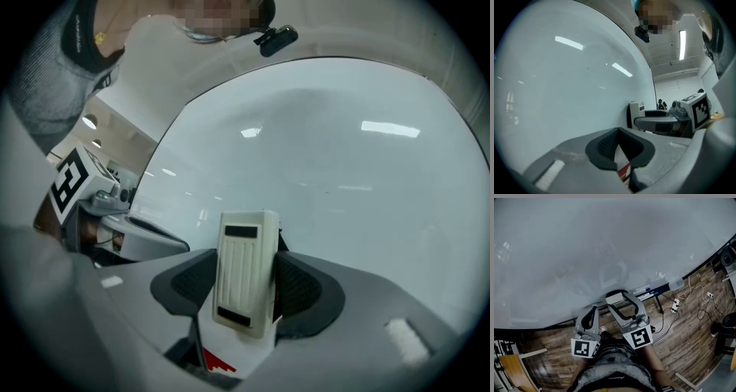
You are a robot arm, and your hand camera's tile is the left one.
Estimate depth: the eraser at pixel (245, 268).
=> roughly 8.4 centimeters
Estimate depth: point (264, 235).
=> roughly 8.7 centimeters
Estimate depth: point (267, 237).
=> roughly 8.7 centimeters
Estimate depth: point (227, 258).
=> roughly 9.2 centimeters
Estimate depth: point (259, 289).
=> roughly 7.5 centimeters
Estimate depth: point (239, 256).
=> roughly 8.9 centimeters
